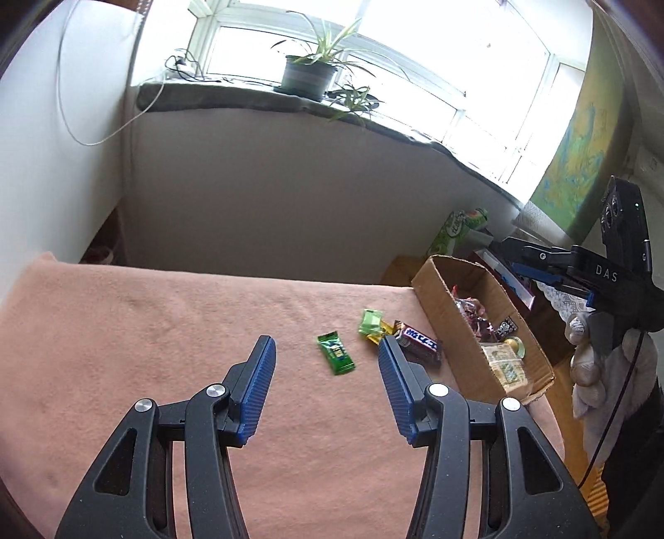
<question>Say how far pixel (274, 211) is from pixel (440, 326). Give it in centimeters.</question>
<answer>About 55.3 cm</answer>
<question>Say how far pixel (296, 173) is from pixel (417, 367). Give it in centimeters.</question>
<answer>About 64.5 cm</answer>
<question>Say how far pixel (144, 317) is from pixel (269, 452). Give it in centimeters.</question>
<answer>About 17.9 cm</answer>
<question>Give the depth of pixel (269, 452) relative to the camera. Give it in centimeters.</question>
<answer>About 16.9 cm</answer>
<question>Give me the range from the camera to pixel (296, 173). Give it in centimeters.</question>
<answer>About 64.5 cm</answer>
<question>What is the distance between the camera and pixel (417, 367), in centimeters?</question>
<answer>About 9.1 cm</answer>
